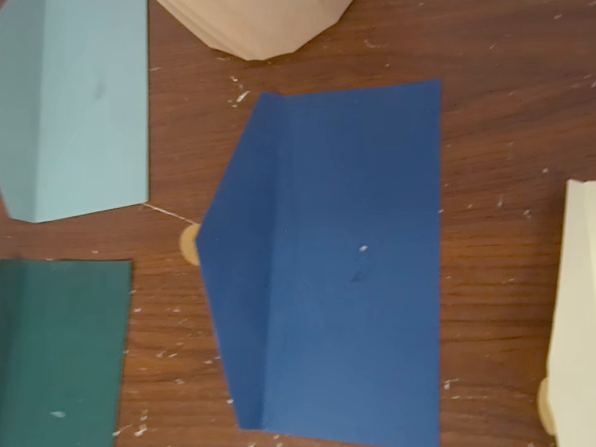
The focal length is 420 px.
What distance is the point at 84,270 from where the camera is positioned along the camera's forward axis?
0.341m

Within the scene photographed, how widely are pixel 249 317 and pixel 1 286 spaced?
0.238 m

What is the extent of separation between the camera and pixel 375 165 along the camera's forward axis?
31.2 cm

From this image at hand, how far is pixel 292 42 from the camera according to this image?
333mm

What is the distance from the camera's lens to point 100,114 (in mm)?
384

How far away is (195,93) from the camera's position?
36.9 centimetres

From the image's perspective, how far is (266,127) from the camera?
1.086 feet

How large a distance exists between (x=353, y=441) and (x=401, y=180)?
16.7cm

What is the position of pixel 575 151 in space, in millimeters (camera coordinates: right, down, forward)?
(180, -42, 289)

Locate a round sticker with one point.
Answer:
[188,245]

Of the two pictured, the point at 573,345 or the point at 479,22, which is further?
the point at 479,22

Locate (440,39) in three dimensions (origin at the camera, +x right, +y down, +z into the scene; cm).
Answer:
(10.3, -12.5, 32.7)

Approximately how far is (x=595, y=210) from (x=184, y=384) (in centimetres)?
29.2

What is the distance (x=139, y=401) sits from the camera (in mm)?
295

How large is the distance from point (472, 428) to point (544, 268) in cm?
10.3

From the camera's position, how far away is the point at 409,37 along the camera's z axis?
33.1 centimetres

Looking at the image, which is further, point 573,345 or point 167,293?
point 167,293
